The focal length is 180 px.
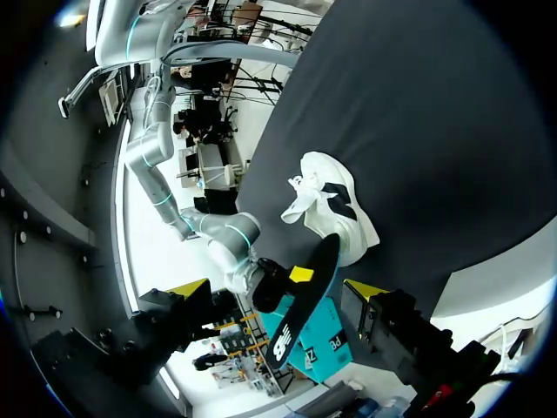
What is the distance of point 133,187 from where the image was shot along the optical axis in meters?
2.933

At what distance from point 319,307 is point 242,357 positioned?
314.6 centimetres

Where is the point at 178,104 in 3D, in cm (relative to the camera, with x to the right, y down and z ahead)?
(-256.9, -286.7, 369.3)

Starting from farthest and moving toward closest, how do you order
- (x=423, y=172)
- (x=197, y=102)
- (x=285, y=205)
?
(x=197, y=102), (x=285, y=205), (x=423, y=172)

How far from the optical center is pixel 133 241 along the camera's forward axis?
2.619 m

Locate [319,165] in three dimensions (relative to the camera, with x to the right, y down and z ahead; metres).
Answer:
(0.100, -0.113, 0.412)

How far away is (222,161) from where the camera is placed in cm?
406.5

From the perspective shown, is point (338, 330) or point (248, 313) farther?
point (248, 313)

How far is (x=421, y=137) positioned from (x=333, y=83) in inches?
9.98

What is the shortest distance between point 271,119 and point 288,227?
0.424 metres

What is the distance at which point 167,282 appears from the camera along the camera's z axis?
2654 millimetres

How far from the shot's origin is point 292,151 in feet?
1.874

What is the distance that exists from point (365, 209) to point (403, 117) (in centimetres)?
21.9

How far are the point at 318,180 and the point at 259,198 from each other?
51.2 centimetres

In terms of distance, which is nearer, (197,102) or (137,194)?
(137,194)

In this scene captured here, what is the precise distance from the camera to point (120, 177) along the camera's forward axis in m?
2.665

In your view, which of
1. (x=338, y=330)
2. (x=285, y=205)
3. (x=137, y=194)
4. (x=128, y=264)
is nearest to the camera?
(x=338, y=330)

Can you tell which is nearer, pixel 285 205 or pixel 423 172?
pixel 423 172

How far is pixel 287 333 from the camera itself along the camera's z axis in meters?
0.236

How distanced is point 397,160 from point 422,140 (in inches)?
2.71

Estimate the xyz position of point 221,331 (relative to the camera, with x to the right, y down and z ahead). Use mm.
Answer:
(-863, 1836, 2349)

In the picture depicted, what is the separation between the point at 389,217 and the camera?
1.072 ft

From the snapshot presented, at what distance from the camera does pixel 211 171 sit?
3.379 m
